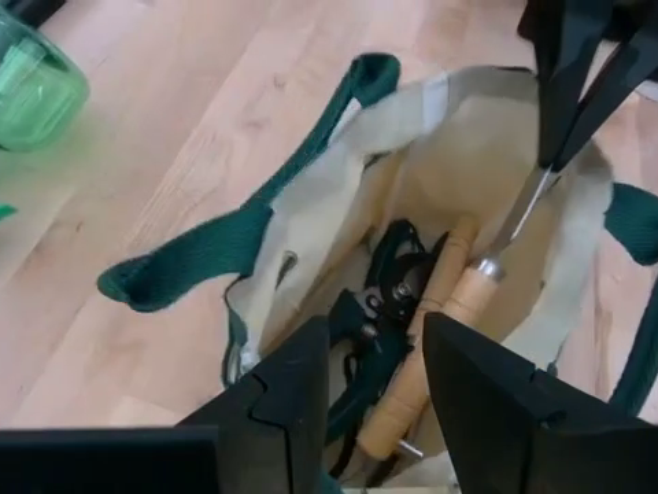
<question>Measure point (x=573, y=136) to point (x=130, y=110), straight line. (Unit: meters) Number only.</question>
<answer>0.305</answer>
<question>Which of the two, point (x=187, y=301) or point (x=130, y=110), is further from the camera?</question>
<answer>point (x=130, y=110)</answer>
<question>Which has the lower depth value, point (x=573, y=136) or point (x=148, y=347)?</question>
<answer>point (x=573, y=136)</answer>
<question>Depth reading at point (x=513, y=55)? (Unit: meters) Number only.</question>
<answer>0.454</answer>
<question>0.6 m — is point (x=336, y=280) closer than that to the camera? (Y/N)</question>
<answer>Y</answer>
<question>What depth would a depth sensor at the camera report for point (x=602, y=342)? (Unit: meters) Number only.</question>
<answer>0.310</answer>
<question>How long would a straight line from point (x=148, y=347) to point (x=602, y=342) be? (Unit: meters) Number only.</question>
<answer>0.304</answer>
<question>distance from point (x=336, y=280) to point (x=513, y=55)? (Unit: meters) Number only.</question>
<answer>0.333</answer>
